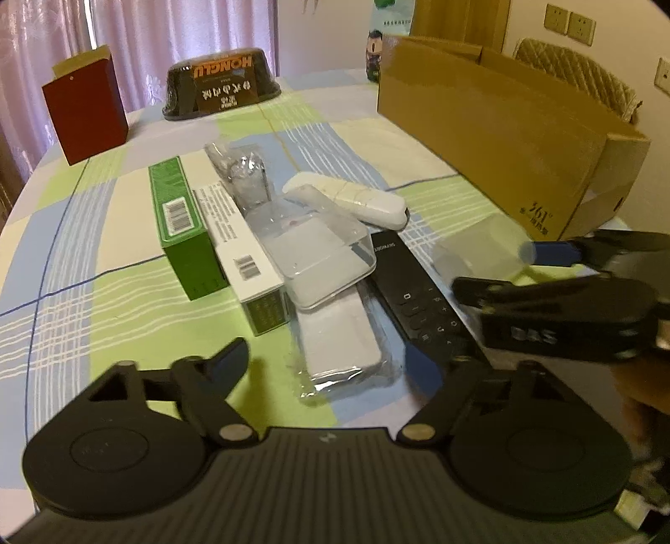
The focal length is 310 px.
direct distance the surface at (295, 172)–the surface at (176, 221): 16 cm.
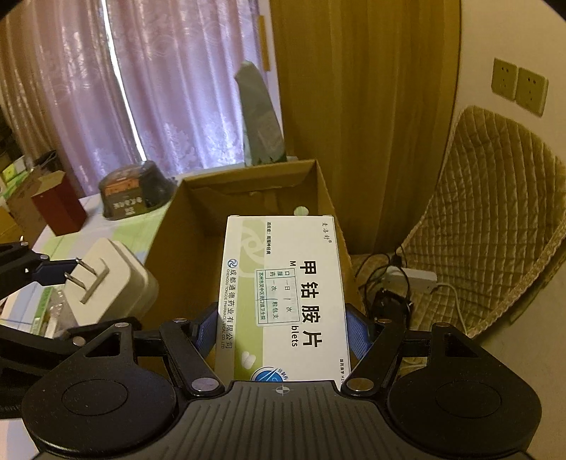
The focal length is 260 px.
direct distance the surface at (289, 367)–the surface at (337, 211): 74 cm.
